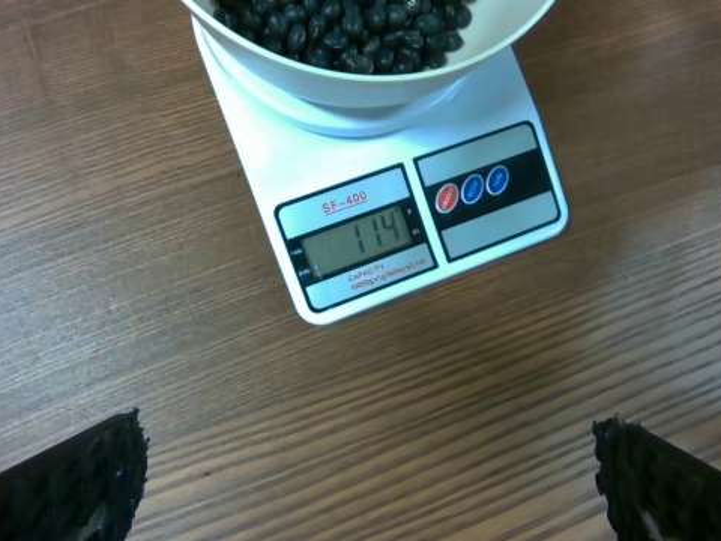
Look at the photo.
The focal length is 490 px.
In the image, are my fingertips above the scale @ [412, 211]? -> No.
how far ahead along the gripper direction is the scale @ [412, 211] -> About 161 mm.
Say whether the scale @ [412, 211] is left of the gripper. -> No.
